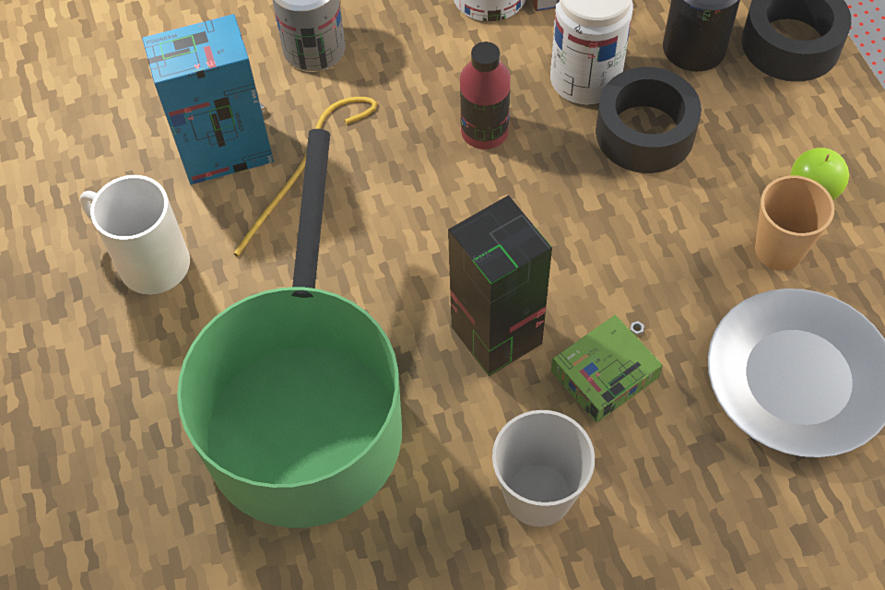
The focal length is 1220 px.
Estimate how far from the lens the cup located at x=793, y=214 is.
(1) 1.27 m
(2) 0.67 m
(1) 1.27 m
More than 0.59 m between the camera and the box located at x=209, y=98?
(1) Yes
(2) No
(1) Yes
What depth does the camera see the point at x=674, y=109 at?
(1) 0.50 m
(2) 1.37 m
(3) 2.26 m
(4) 0.82 m
(2) 1.37 m
How far away from the viewer does the point at x=824, y=35 sit?
(1) 2.68 m
(2) 1.37 m
(2) 1.37 m
What's the depth of the point at x=335, y=285 in this frame?
(1) 0.67 m
(2) 2.44 m
(3) 1.28 m
(3) 1.28 m
Determine the distance from the cup located at x=793, y=214 to the box located at x=209, y=98.
(1) 0.18 m
(2) 0.33 m
(3) 0.62 m
(4) 0.10 m
(3) 0.62 m
Please determine how far apart the point at x=211, y=411 and the point at x=674, y=109 are.
(1) 0.61 m
(2) 0.38 m
(1) 0.61 m
